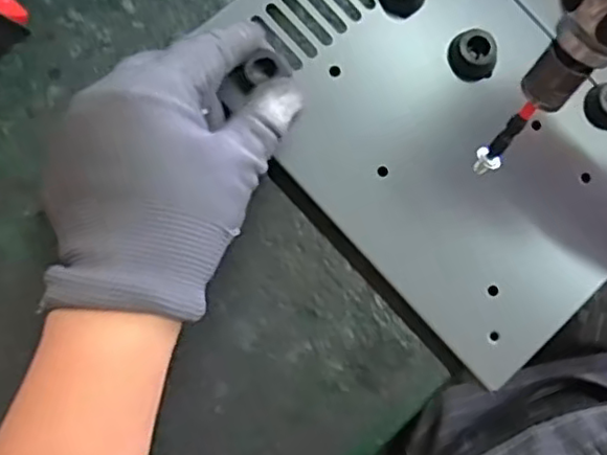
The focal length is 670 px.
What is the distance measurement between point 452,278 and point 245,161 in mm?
116

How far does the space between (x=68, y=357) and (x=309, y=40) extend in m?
0.183

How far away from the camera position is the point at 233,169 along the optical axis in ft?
0.940

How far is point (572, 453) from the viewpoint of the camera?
35.0 centimetres

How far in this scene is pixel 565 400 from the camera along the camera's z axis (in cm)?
39.9

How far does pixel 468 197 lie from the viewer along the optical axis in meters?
0.328

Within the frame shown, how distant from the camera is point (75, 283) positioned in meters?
0.271

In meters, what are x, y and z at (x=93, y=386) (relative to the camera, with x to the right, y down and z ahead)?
(-0.076, 0.059, 0.268)

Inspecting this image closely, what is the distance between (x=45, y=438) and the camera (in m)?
0.265

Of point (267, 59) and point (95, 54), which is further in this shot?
point (95, 54)

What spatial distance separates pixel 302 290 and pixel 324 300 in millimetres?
12

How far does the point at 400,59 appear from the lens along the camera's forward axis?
337mm

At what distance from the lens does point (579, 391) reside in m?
0.399

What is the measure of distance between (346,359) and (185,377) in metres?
0.078

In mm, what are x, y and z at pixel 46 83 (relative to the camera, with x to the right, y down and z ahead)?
(-125, -73, 357)

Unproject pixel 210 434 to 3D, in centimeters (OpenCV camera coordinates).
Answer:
(-4.2, 9.9, 33.3)

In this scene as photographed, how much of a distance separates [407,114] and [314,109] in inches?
1.83

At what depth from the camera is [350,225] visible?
0.327 meters

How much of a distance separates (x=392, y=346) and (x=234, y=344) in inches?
3.05
